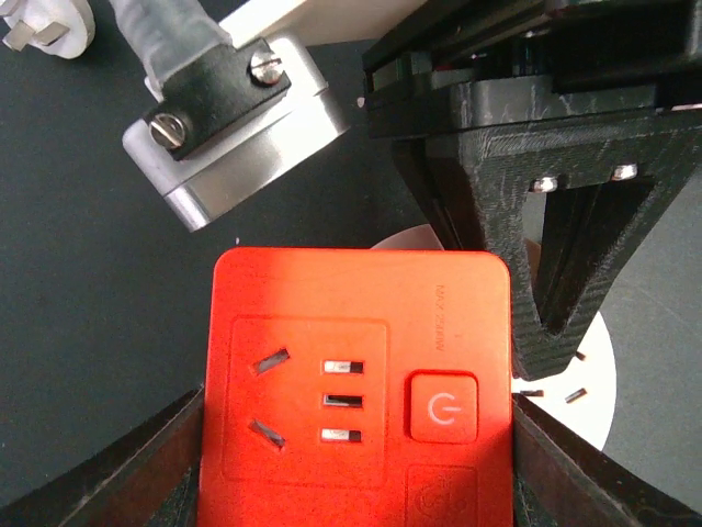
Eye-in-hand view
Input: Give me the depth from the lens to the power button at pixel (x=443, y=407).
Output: Roughly 8.0 cm from the viewpoint.
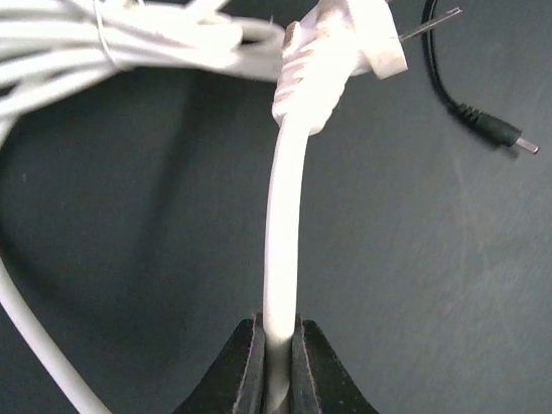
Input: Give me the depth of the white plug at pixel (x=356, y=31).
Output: Roughly 9.6 cm from the viewpoint.
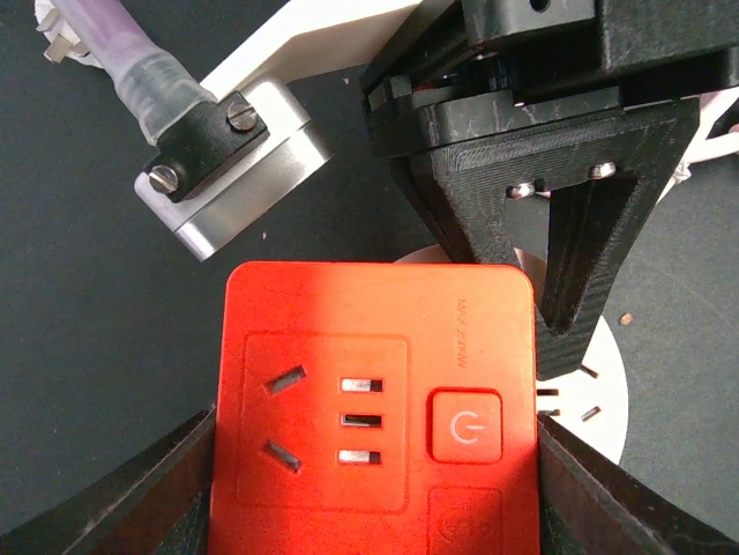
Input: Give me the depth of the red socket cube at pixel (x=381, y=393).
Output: Roughly 8.2 cm from the viewpoint.
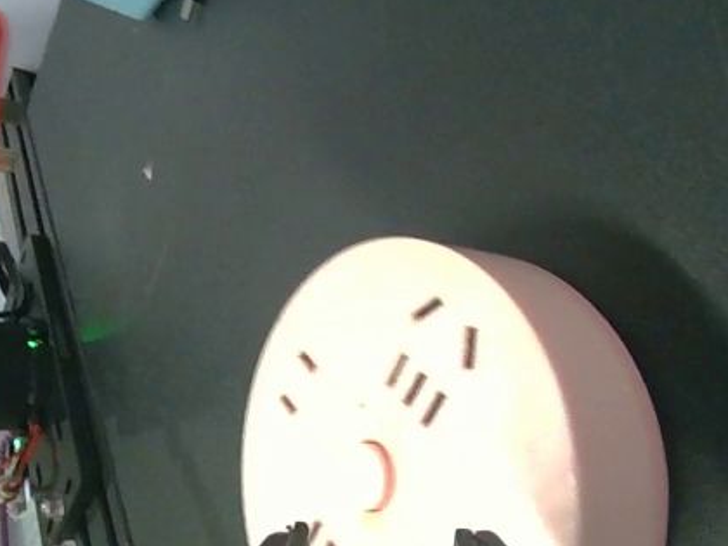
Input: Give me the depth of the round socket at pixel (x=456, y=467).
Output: Roughly 12.1 cm from the viewpoint.
